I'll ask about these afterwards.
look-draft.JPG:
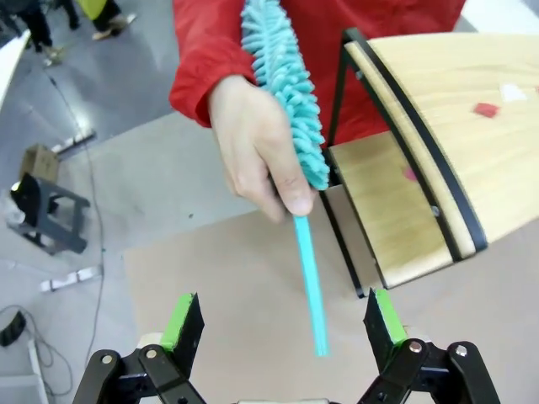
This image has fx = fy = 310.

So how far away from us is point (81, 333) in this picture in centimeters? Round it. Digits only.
132
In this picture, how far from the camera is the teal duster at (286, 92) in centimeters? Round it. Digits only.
23
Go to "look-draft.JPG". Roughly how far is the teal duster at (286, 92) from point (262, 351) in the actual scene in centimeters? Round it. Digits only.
40
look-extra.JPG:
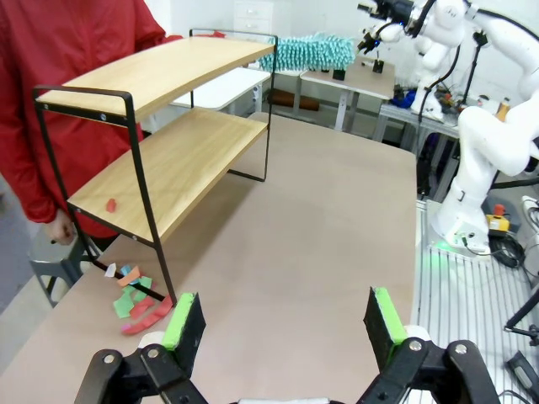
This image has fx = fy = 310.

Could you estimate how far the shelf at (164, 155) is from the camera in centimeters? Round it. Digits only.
54
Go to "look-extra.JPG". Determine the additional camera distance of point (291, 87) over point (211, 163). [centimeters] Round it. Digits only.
299
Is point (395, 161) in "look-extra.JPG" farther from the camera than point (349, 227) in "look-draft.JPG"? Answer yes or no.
Yes
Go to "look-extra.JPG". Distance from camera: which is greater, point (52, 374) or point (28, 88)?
point (28, 88)
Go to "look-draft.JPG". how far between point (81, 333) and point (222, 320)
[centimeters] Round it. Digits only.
135
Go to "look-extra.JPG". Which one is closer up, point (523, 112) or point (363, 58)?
point (523, 112)
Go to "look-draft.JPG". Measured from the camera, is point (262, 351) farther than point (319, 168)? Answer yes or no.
Yes
